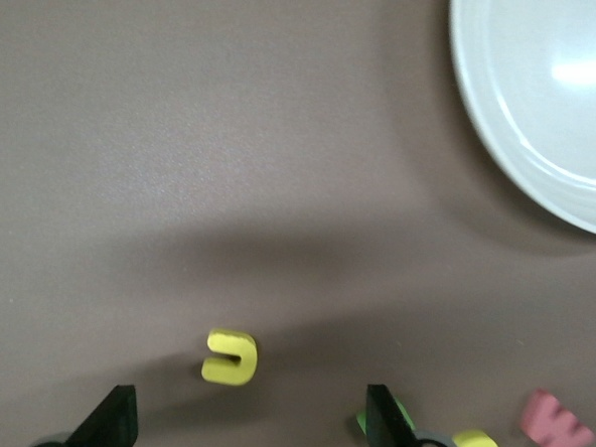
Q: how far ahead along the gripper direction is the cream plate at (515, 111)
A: To be level with the cream plate at (515, 111), the gripper must still advance 1.1 in.
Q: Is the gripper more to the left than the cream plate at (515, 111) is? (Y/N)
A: Y
